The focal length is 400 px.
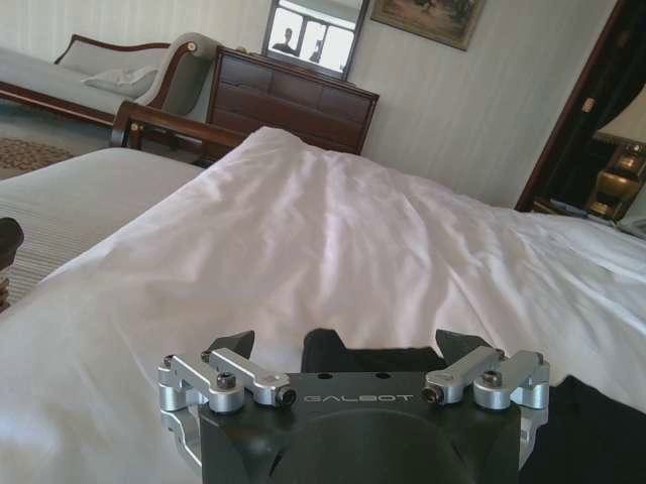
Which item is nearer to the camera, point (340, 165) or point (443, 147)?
point (340, 165)

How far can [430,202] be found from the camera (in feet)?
3.888

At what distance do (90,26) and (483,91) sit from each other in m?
3.121

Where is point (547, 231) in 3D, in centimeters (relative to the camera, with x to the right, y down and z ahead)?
(78.5, -5.9, 139.8)

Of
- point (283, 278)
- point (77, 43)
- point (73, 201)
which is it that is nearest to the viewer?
point (283, 278)

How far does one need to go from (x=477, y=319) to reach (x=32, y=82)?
308.5 centimetres

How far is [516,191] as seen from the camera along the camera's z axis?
3.537m

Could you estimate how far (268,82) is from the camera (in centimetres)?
276.1

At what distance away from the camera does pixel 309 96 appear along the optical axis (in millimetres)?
2800

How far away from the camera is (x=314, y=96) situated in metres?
2.801

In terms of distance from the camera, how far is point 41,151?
2.377 metres

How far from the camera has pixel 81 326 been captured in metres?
0.277

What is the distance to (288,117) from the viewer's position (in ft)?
9.349

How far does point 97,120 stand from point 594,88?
11.948ft

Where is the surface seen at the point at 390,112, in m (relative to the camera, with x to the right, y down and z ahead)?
(0.544, -1.125, 3.301)

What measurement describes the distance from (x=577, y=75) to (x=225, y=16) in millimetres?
2821

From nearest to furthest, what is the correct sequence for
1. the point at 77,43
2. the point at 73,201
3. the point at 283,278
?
the point at 283,278, the point at 73,201, the point at 77,43

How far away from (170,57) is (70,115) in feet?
2.588

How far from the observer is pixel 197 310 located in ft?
1.181

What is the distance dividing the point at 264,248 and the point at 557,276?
2.208ft

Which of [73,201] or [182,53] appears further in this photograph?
[182,53]

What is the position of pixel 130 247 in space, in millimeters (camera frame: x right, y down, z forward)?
(-198, -1, 407)
